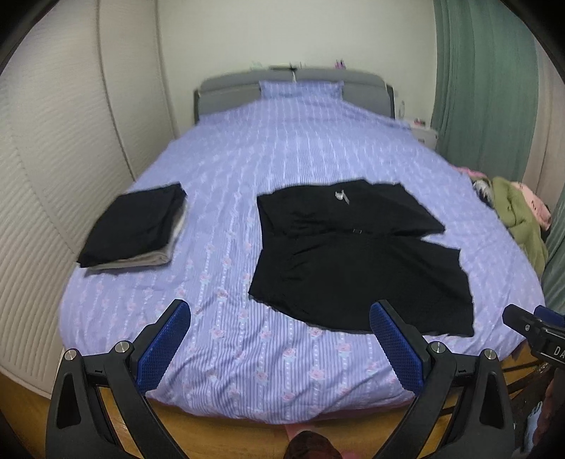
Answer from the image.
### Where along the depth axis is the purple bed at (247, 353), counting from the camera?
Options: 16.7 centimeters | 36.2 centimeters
36.2 centimeters

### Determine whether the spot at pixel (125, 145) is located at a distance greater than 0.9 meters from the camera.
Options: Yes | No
Yes

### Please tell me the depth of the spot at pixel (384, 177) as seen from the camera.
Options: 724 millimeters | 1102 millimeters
724 millimeters

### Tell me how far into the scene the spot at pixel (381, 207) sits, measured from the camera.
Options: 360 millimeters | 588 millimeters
588 millimeters

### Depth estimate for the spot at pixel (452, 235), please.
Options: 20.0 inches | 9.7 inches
20.0 inches

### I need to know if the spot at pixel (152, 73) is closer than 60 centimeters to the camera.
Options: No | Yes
No

